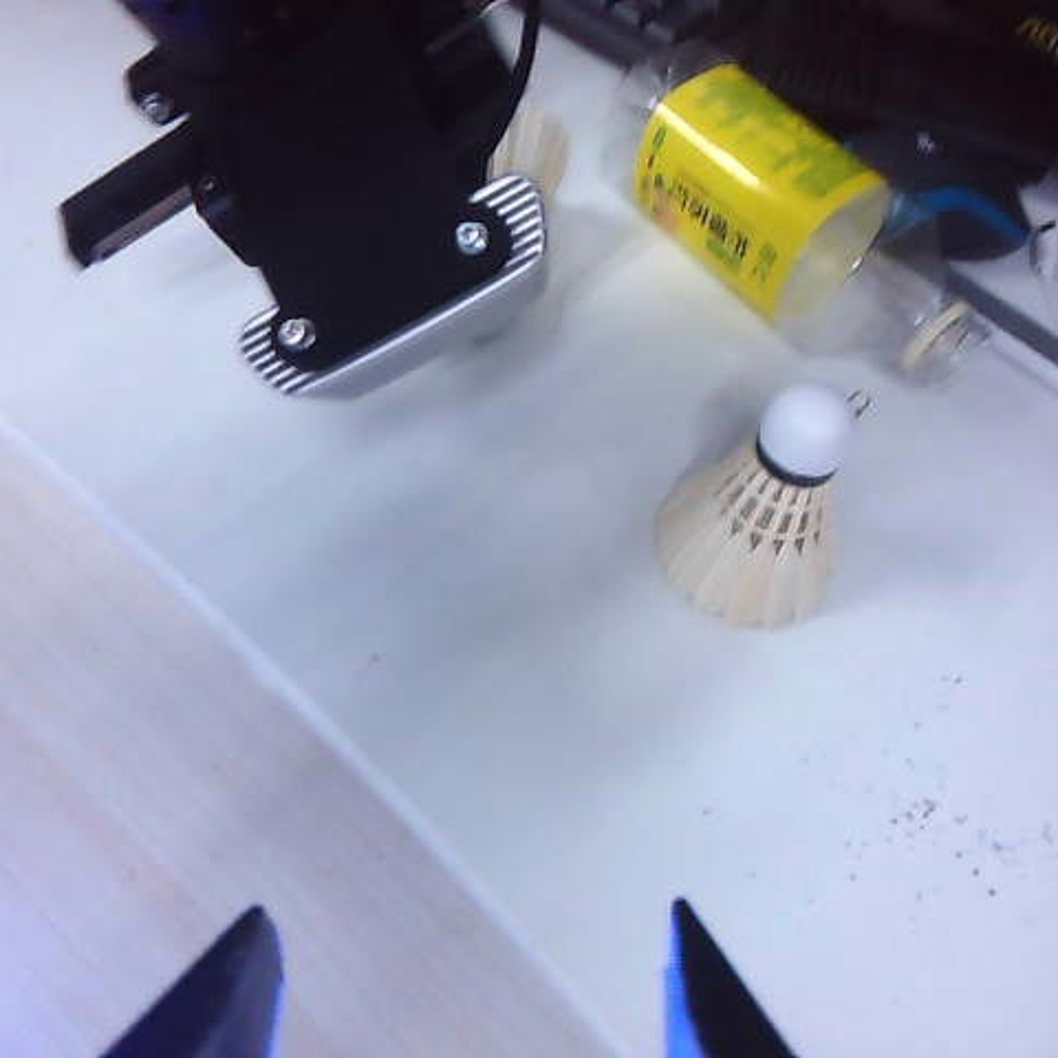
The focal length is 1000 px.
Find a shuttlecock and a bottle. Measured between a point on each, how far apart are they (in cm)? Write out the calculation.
Shuttlecock: at (746, 523), depth ~ 31.0 cm
Bottle: at (790, 219), depth ~ 36.7 cm
Gap across the image ~ 11.4 cm
Depth gap = 36.7 - 31.0 = 5.7 cm
Distance = sqrt(gap across the image**2 + depth gap**2) = sqrt(11.4**2 + 5.7**2) = 12.7 cm
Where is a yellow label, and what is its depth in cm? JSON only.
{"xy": [741, 177], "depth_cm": 37.5}
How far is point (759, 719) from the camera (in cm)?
31.8
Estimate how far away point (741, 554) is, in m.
0.320
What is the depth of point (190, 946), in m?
0.316
